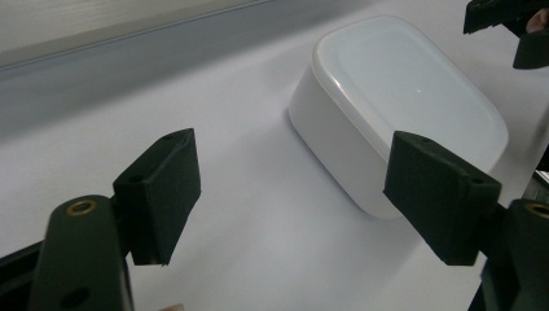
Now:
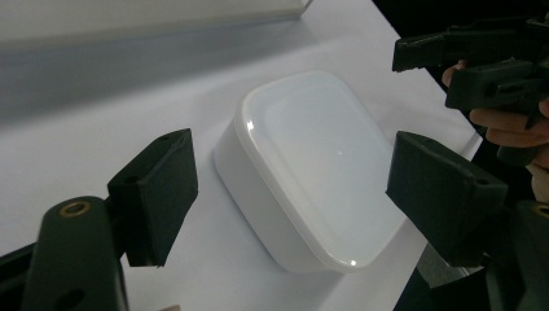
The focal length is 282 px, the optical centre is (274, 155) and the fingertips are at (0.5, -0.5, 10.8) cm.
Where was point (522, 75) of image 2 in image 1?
out of view
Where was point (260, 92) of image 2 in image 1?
[332, 38]
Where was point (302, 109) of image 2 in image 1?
[374, 51]
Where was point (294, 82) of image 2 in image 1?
[363, 27]
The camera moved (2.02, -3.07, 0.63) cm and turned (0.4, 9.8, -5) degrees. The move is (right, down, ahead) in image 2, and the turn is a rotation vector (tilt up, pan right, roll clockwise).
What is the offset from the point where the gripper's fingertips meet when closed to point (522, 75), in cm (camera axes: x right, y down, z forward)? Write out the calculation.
In image 1: out of view, so can't triangulate
Estimated depth ≈ 17.3 cm
Right of the camera ≈ 15.4 cm
Down from the camera ≈ -5.0 cm
Offset = (right, down, depth) - fingertips = (15.4, -5.0, 17.3) - (0.5, -0.5, 10.8) = (14.9, -4.5, 6.5) cm
Between the fingers? no
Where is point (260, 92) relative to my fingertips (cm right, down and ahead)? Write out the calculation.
In image 1: (332, 38)
Lens distortion: small
With the camera's turn undone = (332, 38) rotated by (-0.4, -9.8, 5) degrees = (293, 46)
Parallax in y = 46 - 92 = -46 px
Pixels from centre = 46 - 155 = -109 px
Depth = (focal length × move down - pixels from centre × move ahead) / parallax = (282 × (-3.07) - (-109) × 0.63) / (-46) = (-865.74 - (-68.67)) / (-46) = -797.07 / (-46) = 17.3 cm
Right of the camera = (x - centre x) × depth / focal length = (260 - 274) × 17.3 / 282 = -0.9 cm
Down from the camera = (y - centre y) × depth / focal length = (92 - 155) × 17.3 / 282 = -3.9 cm
Offset = (right, down, depth) - fingertips = (-0.9, -3.9, 17.3) - (0.5, -0.5, 10.8) = (-1.4, -3.4, 6.5) cm
Between the fingers? no
